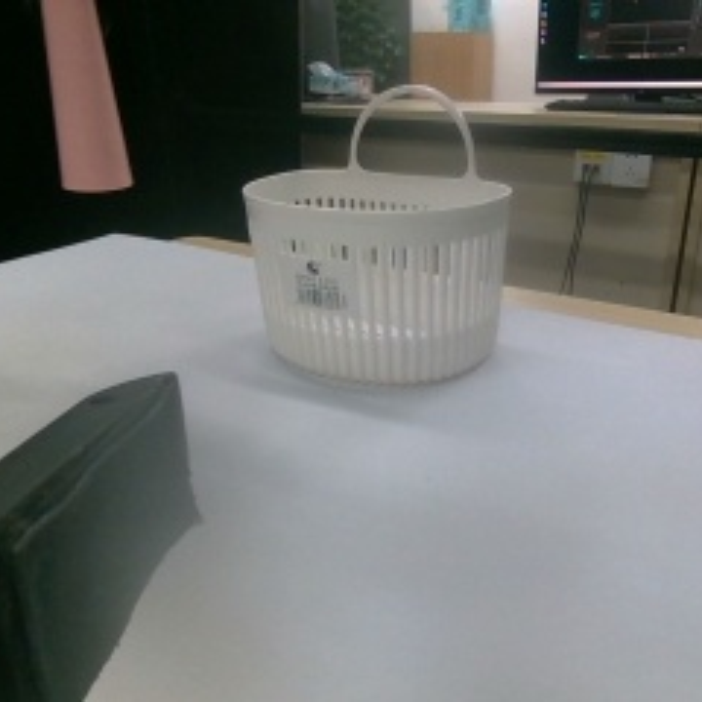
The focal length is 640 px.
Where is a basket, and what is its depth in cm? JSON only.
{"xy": [375, 241], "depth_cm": 31.9}
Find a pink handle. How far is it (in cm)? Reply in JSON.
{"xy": [83, 97], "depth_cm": 28.6}
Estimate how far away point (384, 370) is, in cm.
35.1
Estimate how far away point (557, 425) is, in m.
0.32
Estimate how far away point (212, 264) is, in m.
0.58
